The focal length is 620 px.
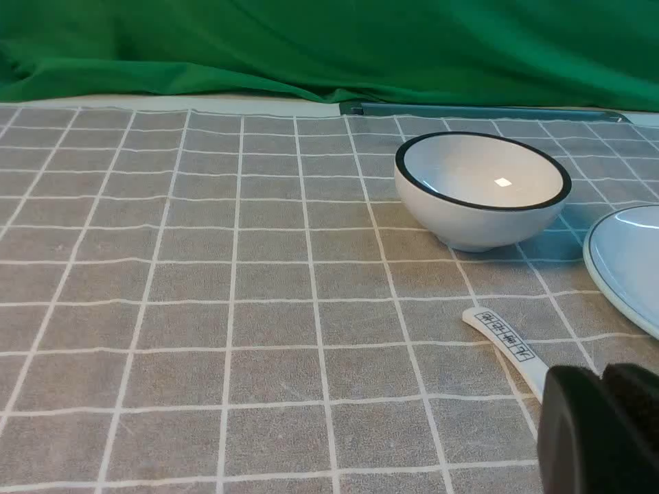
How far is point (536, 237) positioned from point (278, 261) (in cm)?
18.2

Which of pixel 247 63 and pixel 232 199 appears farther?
pixel 247 63

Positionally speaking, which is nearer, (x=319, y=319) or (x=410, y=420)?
(x=410, y=420)

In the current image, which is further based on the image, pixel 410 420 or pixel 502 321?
pixel 502 321

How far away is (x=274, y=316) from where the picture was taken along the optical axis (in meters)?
0.344

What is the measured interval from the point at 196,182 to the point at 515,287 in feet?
0.794

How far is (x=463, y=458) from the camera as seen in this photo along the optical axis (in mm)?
271

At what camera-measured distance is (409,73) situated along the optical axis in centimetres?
62.1

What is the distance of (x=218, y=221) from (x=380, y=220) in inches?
4.39

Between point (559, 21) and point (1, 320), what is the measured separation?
0.546m

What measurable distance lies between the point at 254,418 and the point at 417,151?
220mm

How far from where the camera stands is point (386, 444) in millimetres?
276

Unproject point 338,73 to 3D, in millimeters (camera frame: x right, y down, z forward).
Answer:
(9, -173, 617)

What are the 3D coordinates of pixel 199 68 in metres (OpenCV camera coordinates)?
(-0.123, -0.169, 0.595)

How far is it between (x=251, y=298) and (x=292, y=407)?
0.276 feet

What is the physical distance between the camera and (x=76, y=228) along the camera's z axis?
1.327 feet

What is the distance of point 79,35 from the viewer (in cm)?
58.5

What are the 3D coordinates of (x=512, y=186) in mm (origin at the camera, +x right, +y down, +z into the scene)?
(125, -41, 422)

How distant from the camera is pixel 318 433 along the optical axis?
0.915 ft

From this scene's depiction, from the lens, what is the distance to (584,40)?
0.616 meters

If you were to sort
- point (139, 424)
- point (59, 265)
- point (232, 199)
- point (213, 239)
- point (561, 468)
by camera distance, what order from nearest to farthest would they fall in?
point (561, 468) → point (139, 424) → point (59, 265) → point (213, 239) → point (232, 199)

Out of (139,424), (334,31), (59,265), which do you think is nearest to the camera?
(139,424)

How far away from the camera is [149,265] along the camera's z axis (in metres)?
0.376
